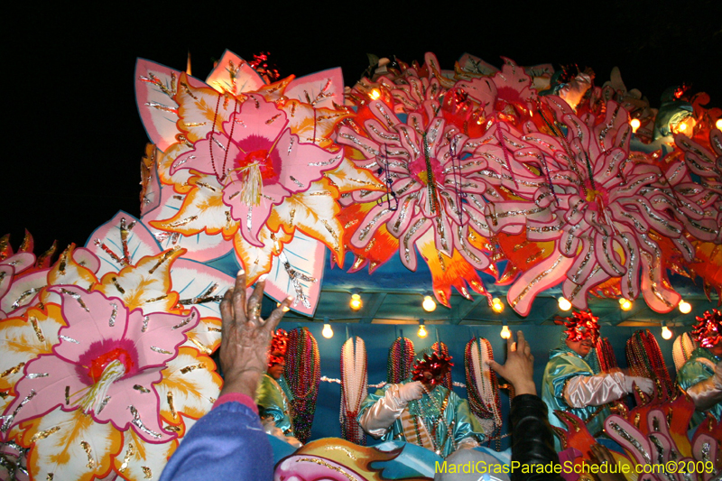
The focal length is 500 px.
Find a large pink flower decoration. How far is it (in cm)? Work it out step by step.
Position in the image: (592, 210)
Endpoints: (549, 98), (659, 311)
Apparent span = √((659 - 549)² + (311 - 98)²) = 240 px
Real span ≈ 102.8 cm
Depth = focal length · real span / apparent span = 500 · 102.8 / 240 = 214.2 cm
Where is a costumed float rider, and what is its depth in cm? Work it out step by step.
Position in the image: (581, 378)
Endpoints: (569, 317), (596, 436)
Apparent span = √((596 - 569)² + (436 - 317)²) = 122 px
Real span ≈ 71.1 cm
Depth = focal length · real span / apparent span = 500 · 71.1 / 122 = 291.4 cm
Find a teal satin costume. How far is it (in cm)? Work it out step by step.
Position in the image: (421, 418)
Endpoints: (360, 408), (482, 429)
Apparent span = √((482 - 360)² + (429 - 408)²) = 124 px
Real span ≈ 69.4 cm
Depth = focal length · real span / apparent span = 500 · 69.4 / 124 = 279.8 cm
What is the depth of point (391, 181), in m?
2.04
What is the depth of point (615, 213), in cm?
216.1
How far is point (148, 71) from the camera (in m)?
1.86
